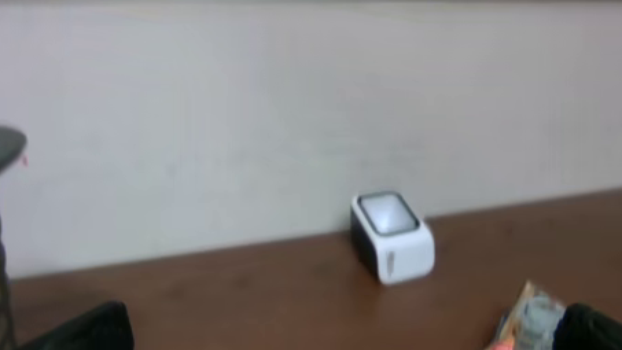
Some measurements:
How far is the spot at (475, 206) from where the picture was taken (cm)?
79.3 centimetres.
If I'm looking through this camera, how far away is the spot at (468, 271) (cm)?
60.9 centimetres.
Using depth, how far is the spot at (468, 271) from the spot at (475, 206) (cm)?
21.4 centimetres.
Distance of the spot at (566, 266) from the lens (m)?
0.613 metres.
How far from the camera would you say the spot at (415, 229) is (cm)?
59.0 centimetres.
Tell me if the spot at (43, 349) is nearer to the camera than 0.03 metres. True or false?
False.
